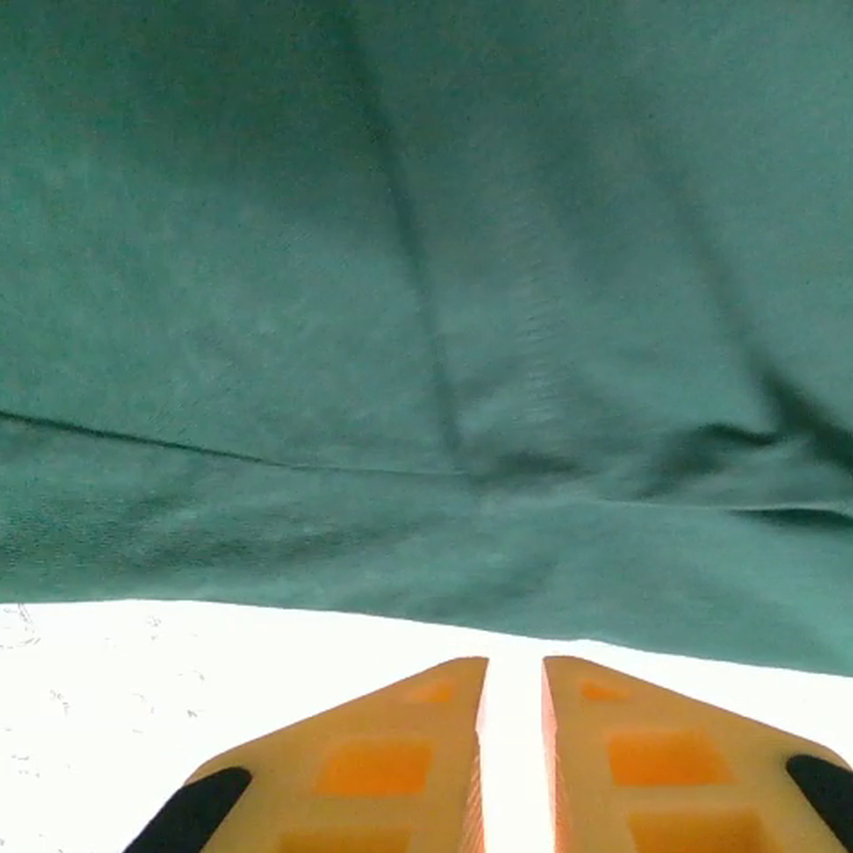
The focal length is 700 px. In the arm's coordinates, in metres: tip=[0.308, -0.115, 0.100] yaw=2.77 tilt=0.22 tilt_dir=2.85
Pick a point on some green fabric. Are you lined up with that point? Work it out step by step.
Green fabric: pixel (499, 269)
Going straight down, the gripper lands at: (436, 433)
Offset right in the picture ≈ 0.016 m
Offset up in the picture ≈ 0.038 m
Picture right, in the arm's axes = (cos(yaw), sin(yaw)) = (cos(2.77), sin(2.77)) = (-0.932, 0.363)
Picture up, in the arm's axes = (-sin(yaw), cos(yaw)) = (-0.363, -0.932)
Move = offset right × picture right + offset up × picture up = 0.016 × (-0.932, 0.363) + 0.038 × (-0.363, -0.932) = (-0.029, -0.030) m
Target = tip + move = (0.308, -0.115) + (-0.029, -0.030) = (0.279, -0.145) m
Distance to move = √((-0.029)² + (-0.030)²) = 0.042 m
Lined up (within 0.02 m)? 0.042 ≥ 0.02, so no
